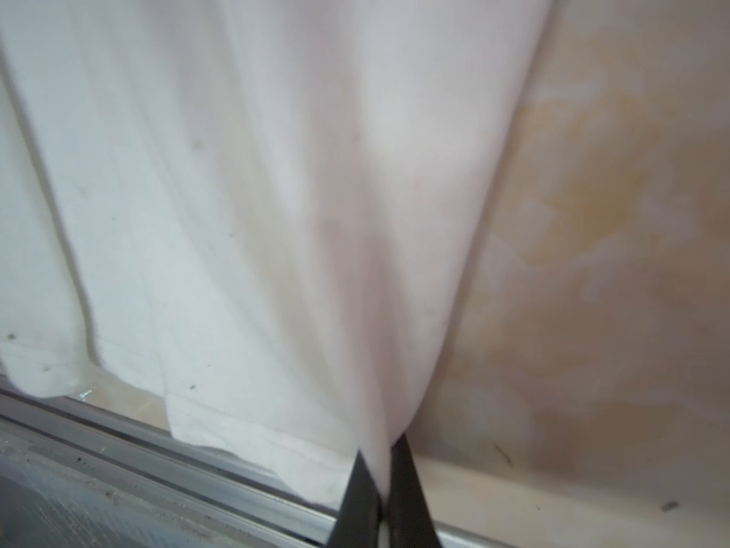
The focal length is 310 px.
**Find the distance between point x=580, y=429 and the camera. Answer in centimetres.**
about 7.7 centimetres

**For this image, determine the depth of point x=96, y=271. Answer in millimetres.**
about 113 millimetres

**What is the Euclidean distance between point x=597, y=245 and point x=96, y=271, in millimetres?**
about 151 millimetres

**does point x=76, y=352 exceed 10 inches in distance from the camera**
no

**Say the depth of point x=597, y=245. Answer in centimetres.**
about 5.9 centimetres

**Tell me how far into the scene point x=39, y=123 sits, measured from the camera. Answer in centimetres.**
about 9.4 centimetres

